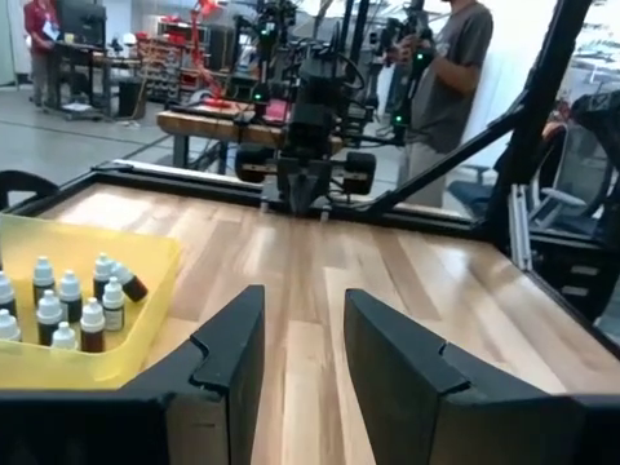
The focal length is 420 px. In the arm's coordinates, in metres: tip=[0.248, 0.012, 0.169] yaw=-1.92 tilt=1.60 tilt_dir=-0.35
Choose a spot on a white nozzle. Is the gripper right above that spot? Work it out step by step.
White nozzle: at (5, 324)
Going straight down, the gripper lands: below the picture
Offset right in the picture ≈ -0.185 m
Offset up in the picture ≈ 0.159 m
Picture right, in the arm's axes = (cos(yaw), sin(yaw)) = (cos(-1.92), sin(-1.92)) = (-0.342, -0.940)
Picture up, in the arm's axes = (-sin(yaw), cos(yaw)) = (0.940, -0.342)
Move = offset right · picture right + offset up · picture up = -0.185 · (-0.342, -0.940) + 0.159 · (0.940, -0.342) = (0.213, 0.120) m
Goal = tip + move = (0.248, 0.012) + (0.213, 0.120) = (0.461, 0.132) m
Distance to move = √(0.213² + 0.120²) = 0.244 m
Lined up (within 0.02 m)? 0.244 ≥ 0.02, so no
